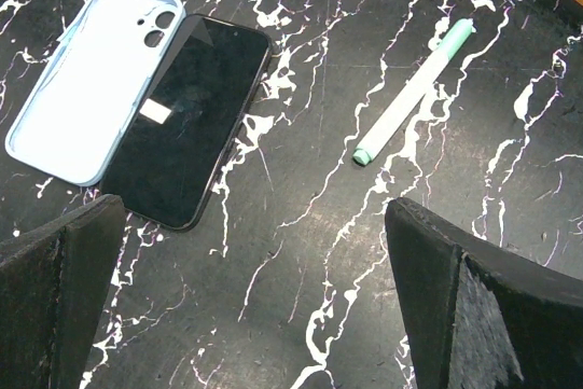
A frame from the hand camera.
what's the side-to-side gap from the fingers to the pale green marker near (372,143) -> right 7 centimeters
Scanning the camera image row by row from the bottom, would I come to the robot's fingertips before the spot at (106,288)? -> no
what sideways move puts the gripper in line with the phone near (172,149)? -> left 6 centimeters
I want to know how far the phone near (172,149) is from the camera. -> about 31 centimeters
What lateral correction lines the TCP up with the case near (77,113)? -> left 13 centimeters
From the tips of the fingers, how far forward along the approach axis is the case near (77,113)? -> about 15 centimeters
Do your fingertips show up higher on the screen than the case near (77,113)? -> no
